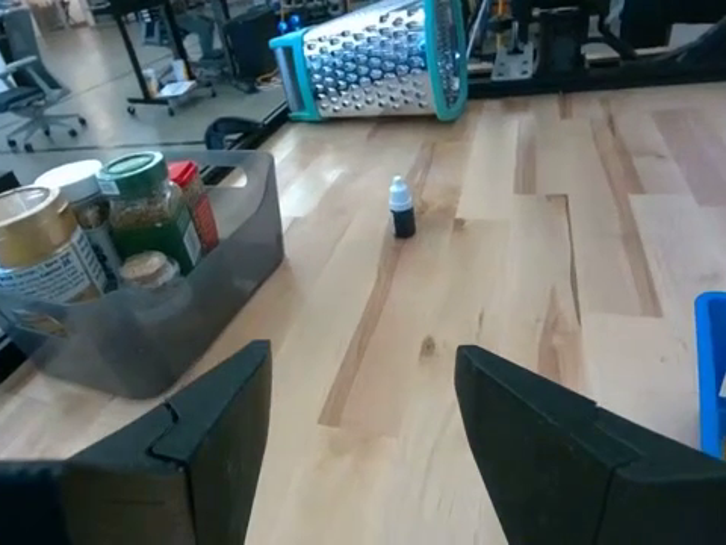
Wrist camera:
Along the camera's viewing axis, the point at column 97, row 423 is 27.5 cm out.
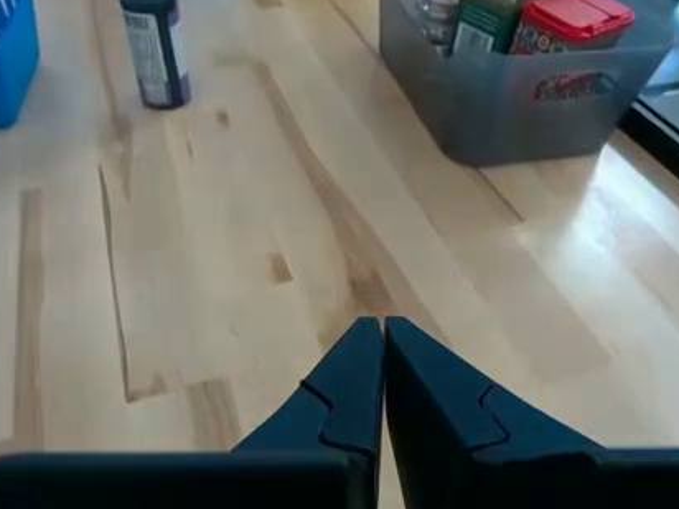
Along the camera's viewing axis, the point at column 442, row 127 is 34.8 cm out.
